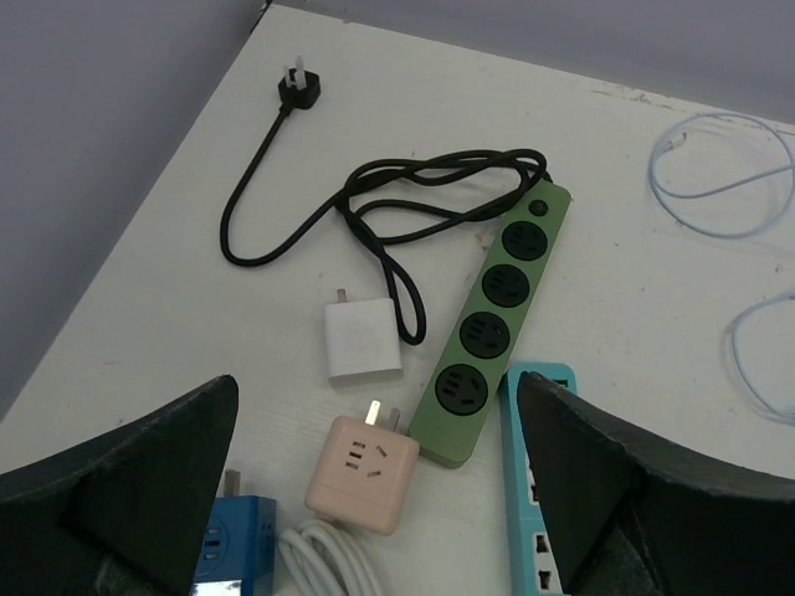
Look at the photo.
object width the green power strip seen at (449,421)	4 cm
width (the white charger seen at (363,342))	5 cm
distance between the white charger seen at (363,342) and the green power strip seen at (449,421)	8 cm
